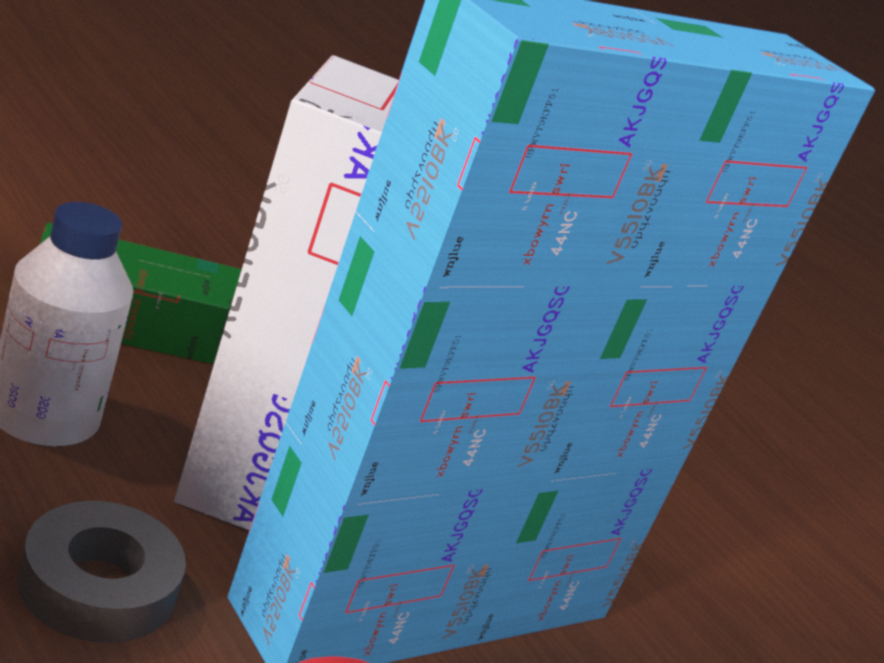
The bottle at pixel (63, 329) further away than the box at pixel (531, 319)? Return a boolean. true
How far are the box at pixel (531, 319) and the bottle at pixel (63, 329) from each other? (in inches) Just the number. 9.0
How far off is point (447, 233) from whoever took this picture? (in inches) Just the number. 17.8
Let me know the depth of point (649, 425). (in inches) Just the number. 23.0
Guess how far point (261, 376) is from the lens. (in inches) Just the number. 23.3
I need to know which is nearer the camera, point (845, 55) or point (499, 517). point (499, 517)
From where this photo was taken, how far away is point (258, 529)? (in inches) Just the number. 22.1
